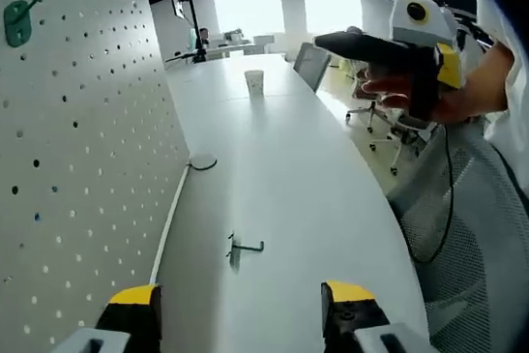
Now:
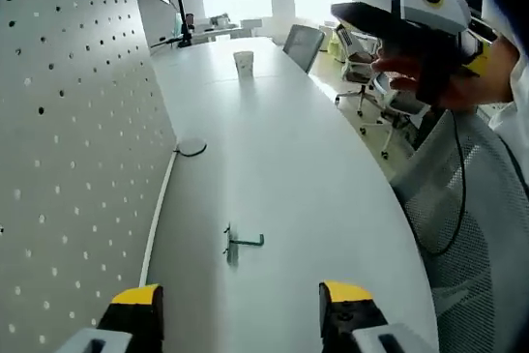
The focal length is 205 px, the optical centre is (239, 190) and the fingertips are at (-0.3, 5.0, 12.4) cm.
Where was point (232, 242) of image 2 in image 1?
[235, 247]
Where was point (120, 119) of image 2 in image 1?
[140, 135]
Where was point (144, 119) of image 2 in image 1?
[161, 135]
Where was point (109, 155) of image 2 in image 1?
[130, 166]
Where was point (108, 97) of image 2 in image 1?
[130, 115]
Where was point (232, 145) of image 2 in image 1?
[242, 160]
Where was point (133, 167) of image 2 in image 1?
[150, 178]
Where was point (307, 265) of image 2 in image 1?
[304, 269]
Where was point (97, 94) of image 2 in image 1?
[120, 112]
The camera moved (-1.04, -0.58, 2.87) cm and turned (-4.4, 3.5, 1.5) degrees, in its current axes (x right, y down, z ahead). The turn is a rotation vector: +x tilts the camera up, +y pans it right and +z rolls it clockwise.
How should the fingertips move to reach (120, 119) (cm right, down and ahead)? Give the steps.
Same point in image 1: (140, 135)
Lens distortion: too large to triangulate
Depth by eye ≈ 18.6 cm
Right of the camera ≈ -12.9 cm
Down from the camera ≈ -7.8 cm
Offset = (right, down, depth) - fingertips = (-12.9, -7.8, 18.6) - (-0.3, 5.0, 12.4) = (-12.6, -12.8, 6.2) cm
Between the fingers? no
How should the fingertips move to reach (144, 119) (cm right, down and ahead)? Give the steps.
Same point in image 1: (161, 135)
Lens distortion: too large to triangulate
Depth by eye ≈ 24.2 cm
Right of the camera ≈ -12.7 cm
Down from the camera ≈ -9.6 cm
Offset = (right, down, depth) - fingertips = (-12.7, -9.6, 24.2) - (-0.3, 5.0, 12.4) = (-12.4, -14.6, 11.8) cm
Between the fingers? no
